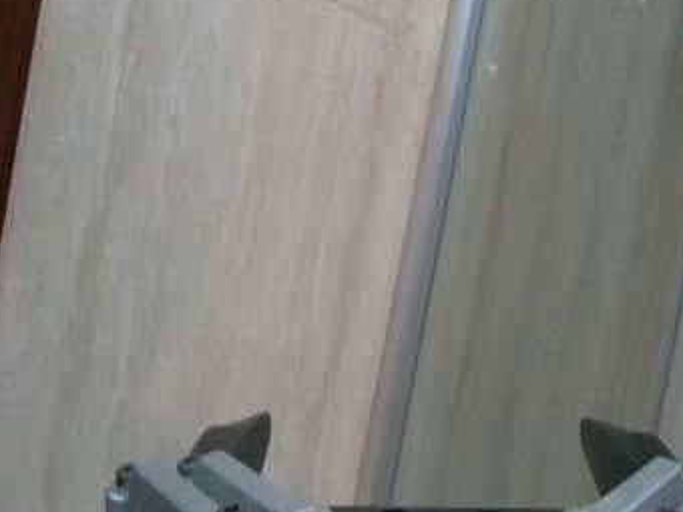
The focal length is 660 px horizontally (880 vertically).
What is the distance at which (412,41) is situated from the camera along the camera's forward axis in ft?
2.82

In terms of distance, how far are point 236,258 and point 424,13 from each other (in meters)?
0.35

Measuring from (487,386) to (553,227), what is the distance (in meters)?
0.17

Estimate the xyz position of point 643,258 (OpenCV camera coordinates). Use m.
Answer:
(0.312, 0.001, 0.650)

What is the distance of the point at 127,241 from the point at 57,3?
0.18 m

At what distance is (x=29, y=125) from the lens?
2.073ft

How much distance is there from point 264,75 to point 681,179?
455 mm

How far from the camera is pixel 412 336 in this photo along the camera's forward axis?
88.1cm

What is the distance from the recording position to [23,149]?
632mm

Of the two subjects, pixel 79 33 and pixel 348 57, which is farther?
pixel 348 57

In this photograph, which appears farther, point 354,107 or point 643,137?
point 354,107

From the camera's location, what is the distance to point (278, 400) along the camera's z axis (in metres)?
0.83

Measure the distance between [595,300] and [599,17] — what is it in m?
0.25

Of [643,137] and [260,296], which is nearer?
[643,137]

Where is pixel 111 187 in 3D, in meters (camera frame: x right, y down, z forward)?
(-0.229, -0.053, 0.679)

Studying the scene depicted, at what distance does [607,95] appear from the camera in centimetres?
70.7

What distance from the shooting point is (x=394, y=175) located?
0.88 meters

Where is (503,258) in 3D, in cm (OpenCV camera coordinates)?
(20.1, 0.1, 79.4)

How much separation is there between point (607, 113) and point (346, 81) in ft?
1.03

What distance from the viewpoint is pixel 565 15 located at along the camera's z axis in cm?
76.8

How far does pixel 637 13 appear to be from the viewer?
0.69 m
